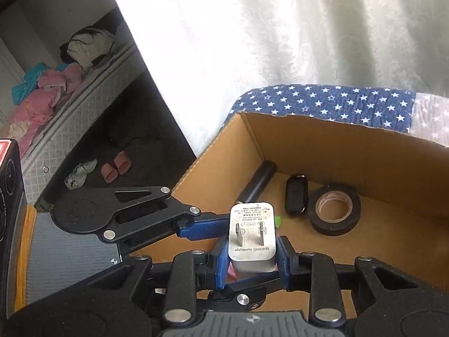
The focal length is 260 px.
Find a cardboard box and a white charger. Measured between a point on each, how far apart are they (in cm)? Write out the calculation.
Cardboard box: pixel (376, 165), depth: about 25.4 cm
White charger: pixel (252, 241), depth: about 13.0 cm
Gap across the image: about 14.0 cm
Depth gap = 25.4 - 13.0 = 12.4 cm
Total distance = sqrt(gap across the image^2 + depth gap^2) = sqrt(14.0^2 + 12.4^2) = 18.7 cm
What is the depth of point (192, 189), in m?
0.290
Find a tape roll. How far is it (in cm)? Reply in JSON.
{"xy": [334, 212], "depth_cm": 30.8}
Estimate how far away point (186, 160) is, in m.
1.324
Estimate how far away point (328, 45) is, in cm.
78.2
